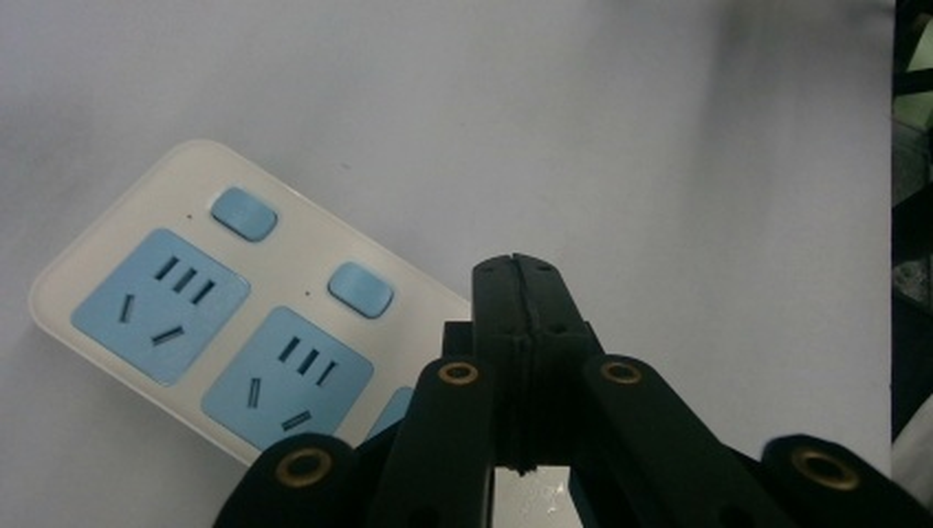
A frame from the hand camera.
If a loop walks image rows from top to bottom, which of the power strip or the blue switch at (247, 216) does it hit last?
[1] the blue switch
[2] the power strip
2
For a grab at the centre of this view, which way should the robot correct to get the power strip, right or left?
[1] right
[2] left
2
